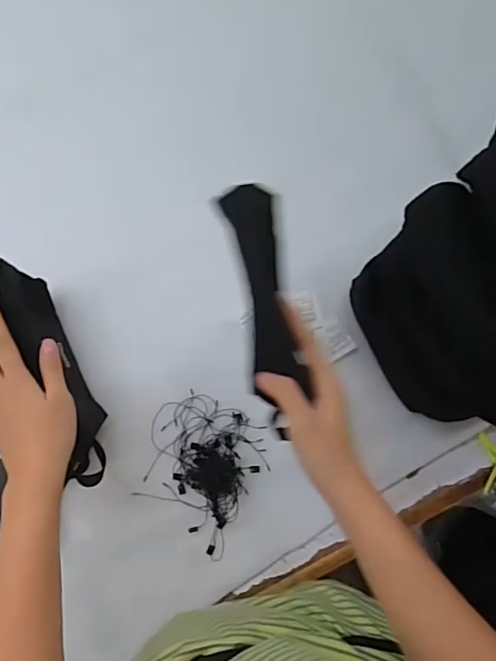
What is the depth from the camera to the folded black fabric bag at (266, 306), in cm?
40.0
